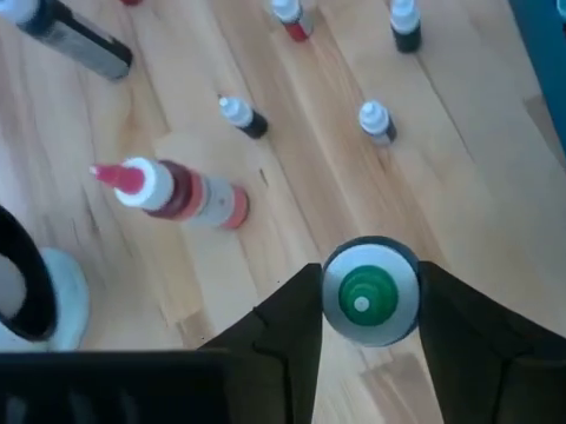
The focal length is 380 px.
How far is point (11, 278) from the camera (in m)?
0.25
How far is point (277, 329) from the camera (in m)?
0.07
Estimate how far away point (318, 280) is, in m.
0.10
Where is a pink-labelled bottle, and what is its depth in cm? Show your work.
Pixel: (162, 187)
Opposite edges: (164, 218), (174, 162)
Size in pixels = sqrt((174 - 164)**2 + (218 - 162)**2) = 57 px
Physical size ~ 3.3 cm
Depth = focal length * physical size / size in pixels = 380 * 3.3 / 57 = 22.0 cm
